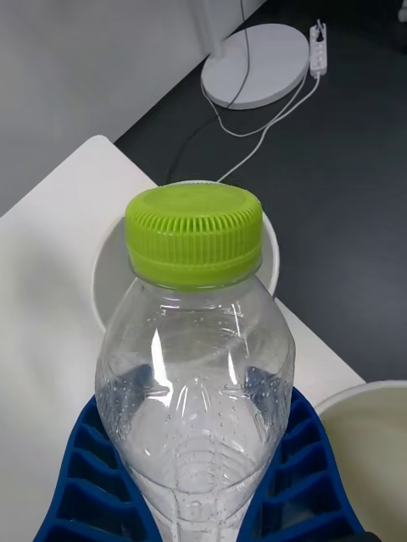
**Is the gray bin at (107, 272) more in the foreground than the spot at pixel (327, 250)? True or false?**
true

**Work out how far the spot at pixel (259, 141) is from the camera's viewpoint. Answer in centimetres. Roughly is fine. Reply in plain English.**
The range from the camera to the spot at pixel (259, 141) is 161 cm.

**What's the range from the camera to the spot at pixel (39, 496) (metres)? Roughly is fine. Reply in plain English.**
The z-distance from the camera to the spot at pixel (39, 496) is 0.53 m.

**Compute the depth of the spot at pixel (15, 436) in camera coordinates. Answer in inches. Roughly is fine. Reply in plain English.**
Measured from the camera, the spot at pixel (15, 436) is 23 in away.

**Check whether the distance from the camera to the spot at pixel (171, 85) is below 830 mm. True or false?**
false

